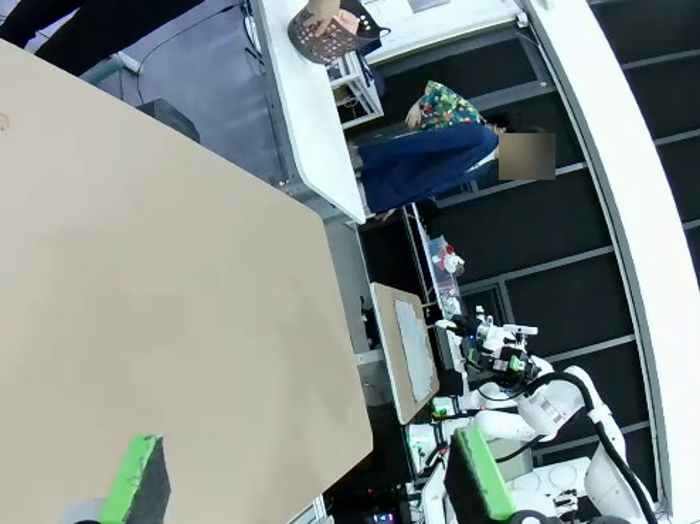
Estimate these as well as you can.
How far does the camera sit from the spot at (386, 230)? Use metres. 4.69 m
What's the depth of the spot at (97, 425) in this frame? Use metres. 0.42 m
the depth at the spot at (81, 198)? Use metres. 0.48 m
